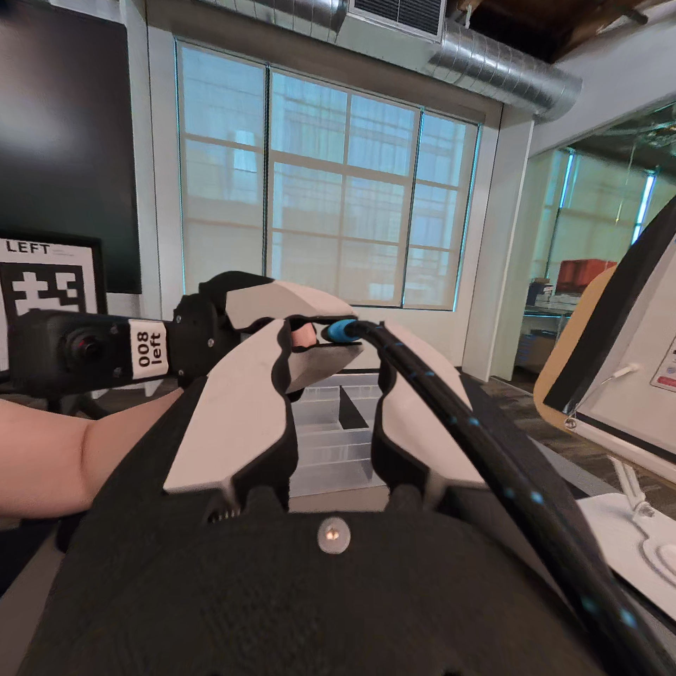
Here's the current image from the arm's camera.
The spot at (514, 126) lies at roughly 2.9m from the camera.
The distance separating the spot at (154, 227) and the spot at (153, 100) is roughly 1.0m.
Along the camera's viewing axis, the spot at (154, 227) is 2.4m out.
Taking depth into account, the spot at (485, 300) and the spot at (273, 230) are 2.5m apart.
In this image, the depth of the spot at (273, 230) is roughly 2.8m.
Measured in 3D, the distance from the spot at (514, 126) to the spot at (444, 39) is 1.4m.
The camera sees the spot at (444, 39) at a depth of 2.1m.
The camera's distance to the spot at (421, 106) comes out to 2.9m.
